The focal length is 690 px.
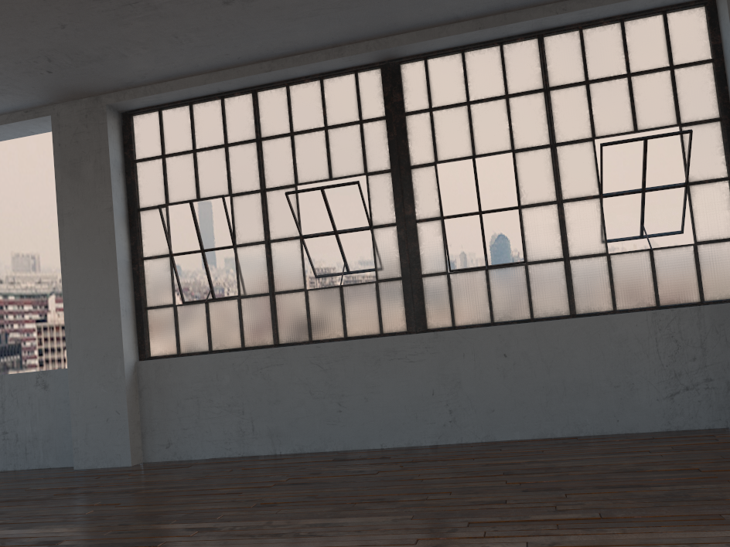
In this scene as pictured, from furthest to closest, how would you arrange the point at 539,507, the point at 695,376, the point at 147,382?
1. the point at 147,382
2. the point at 695,376
3. the point at 539,507

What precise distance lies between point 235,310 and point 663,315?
3.43 m

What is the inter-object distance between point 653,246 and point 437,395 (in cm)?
1046

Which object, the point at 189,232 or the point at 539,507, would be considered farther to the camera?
the point at 189,232

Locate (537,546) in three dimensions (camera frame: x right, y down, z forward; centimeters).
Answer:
(65, 103, 257)

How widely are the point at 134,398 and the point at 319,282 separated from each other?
6381 mm

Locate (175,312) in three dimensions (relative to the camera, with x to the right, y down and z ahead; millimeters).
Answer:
(-1674, 346, 6033)

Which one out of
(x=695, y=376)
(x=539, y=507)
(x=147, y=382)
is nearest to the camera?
(x=539, y=507)

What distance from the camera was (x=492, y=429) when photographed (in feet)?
17.3

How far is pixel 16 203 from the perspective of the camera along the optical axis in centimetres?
1004

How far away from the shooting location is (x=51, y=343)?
32.8 ft

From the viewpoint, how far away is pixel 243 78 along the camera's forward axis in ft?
19.1

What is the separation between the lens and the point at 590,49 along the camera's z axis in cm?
544

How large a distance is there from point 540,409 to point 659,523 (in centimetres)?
249

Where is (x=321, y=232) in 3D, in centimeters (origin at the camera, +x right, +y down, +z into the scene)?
(-37, -34, 579)

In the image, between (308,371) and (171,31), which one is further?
(308,371)

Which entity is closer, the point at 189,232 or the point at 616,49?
the point at 616,49

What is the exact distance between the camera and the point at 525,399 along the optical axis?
17.2 ft

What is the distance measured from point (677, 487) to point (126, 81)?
513 centimetres

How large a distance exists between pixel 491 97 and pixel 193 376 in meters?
3.40

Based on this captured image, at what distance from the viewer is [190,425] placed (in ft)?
19.2

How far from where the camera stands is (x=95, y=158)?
606 centimetres

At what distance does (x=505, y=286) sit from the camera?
17.8 feet
